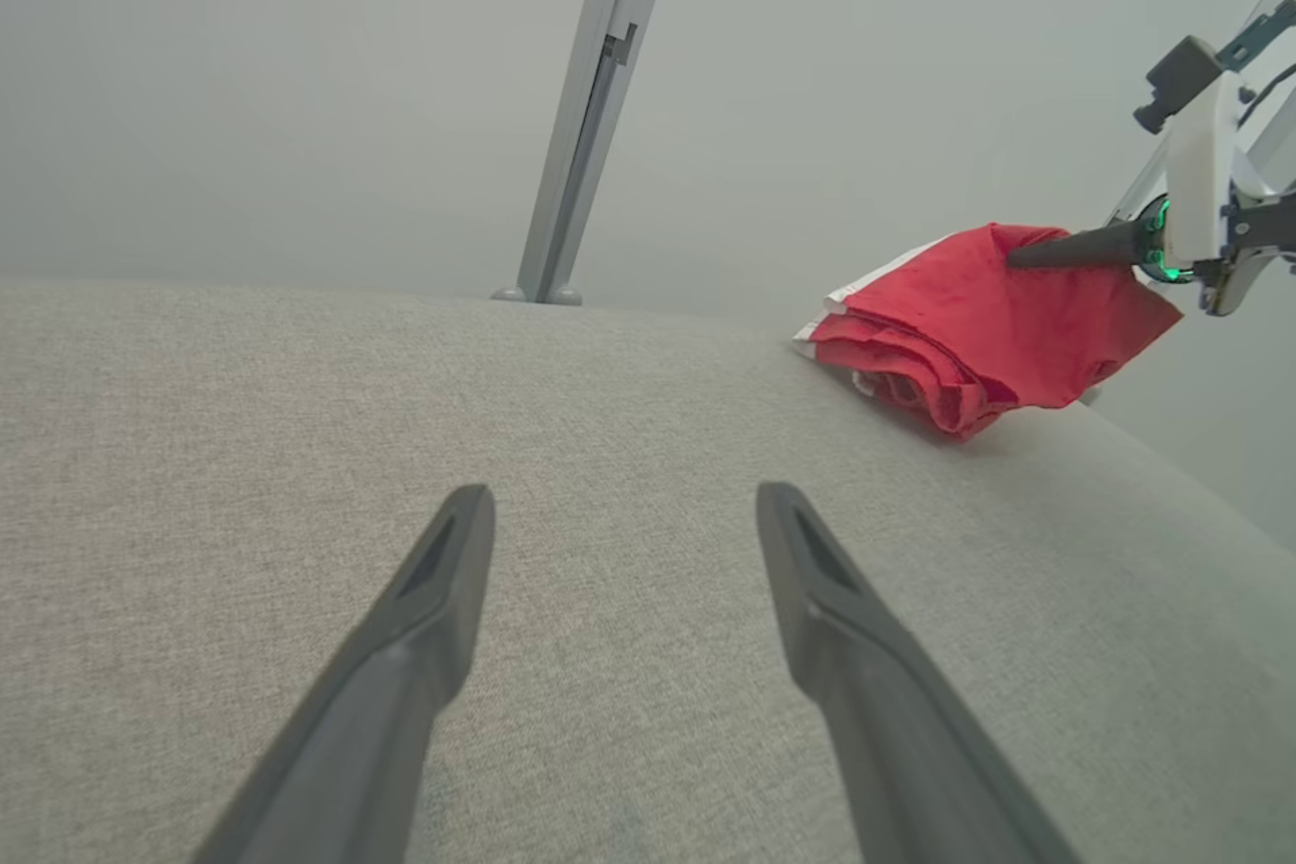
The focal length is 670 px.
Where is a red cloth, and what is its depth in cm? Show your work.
Pixel: (979, 340)
Endpoints: (941, 241), (1039, 406)
Size in pixels = √((1039 − 941)² + (406 − 241)²) = 192 px
Physical size ≈ 11.9 cm
Depth = focal length × physical size / size in pixels = 670 × 11.9 / 192 = 41.5 cm
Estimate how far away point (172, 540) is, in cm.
17.9
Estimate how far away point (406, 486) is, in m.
0.222
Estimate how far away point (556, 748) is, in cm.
16.5
